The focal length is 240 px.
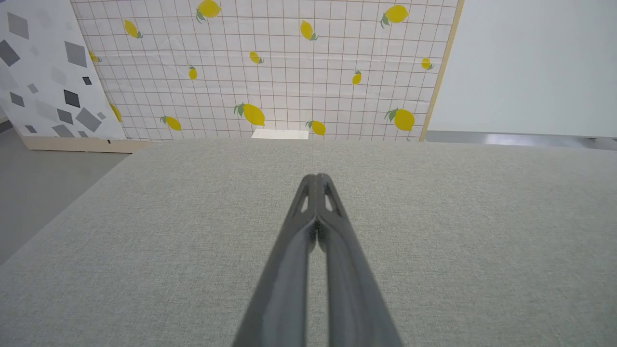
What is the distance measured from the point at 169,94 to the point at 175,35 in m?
0.221

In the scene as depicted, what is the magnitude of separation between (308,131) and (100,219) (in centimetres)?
76.6

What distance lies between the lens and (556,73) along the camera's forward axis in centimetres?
97.0

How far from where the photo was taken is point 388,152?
39.4 centimetres

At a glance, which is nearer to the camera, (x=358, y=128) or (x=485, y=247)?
(x=485, y=247)

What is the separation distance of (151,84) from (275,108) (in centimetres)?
48.1

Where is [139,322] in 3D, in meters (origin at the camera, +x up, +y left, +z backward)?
(-0.124, 0.133, -0.178)

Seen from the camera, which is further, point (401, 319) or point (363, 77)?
point (363, 77)

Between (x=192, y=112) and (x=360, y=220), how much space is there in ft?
2.967

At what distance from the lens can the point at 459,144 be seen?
439 millimetres

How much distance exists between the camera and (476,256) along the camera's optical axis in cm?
22.1

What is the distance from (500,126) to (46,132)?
7.091ft

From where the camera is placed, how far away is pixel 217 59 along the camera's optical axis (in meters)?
0.824

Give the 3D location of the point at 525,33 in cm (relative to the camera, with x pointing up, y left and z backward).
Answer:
(53.0, -87.5, -89.4)

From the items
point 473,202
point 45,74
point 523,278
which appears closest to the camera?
point 523,278

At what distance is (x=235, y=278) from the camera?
207 mm

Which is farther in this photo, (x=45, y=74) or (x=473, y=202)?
(x=45, y=74)

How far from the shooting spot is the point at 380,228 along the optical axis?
25.1 cm

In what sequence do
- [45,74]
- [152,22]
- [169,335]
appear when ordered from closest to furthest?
[169,335] < [152,22] < [45,74]

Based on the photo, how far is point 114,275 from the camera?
211 millimetres

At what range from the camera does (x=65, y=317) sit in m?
0.180

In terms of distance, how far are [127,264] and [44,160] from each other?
1355mm

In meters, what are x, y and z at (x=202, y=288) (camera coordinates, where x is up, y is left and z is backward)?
(-0.107, 0.090, -0.201)
